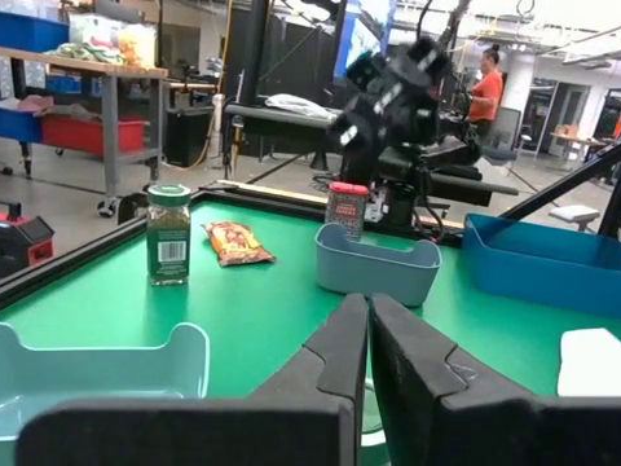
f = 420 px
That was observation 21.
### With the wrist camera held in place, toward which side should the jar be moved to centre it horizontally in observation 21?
Right

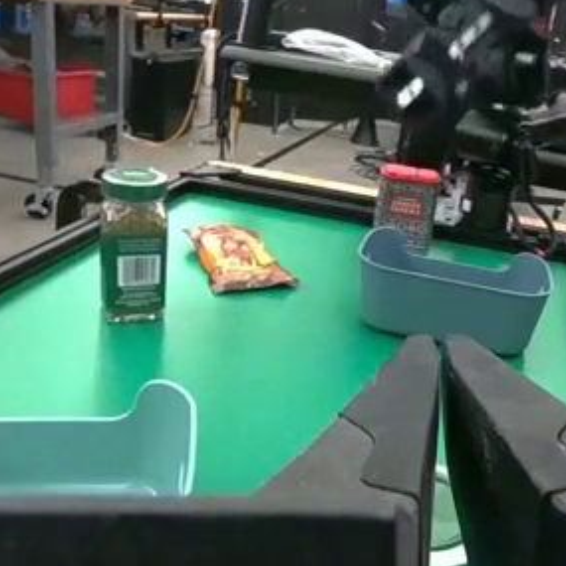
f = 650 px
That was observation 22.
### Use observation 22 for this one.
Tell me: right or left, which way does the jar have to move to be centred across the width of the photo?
Right

